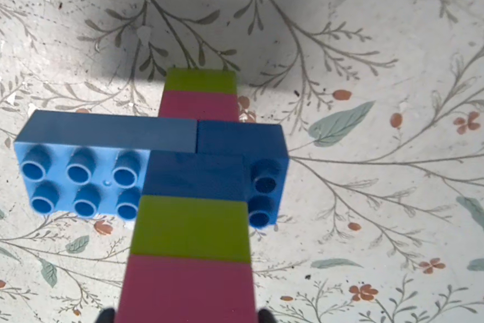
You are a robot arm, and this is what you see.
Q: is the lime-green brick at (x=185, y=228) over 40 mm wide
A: Nope.
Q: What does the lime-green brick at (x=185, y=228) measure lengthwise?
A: 31 mm.
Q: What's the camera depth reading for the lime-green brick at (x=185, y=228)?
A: 102 mm.
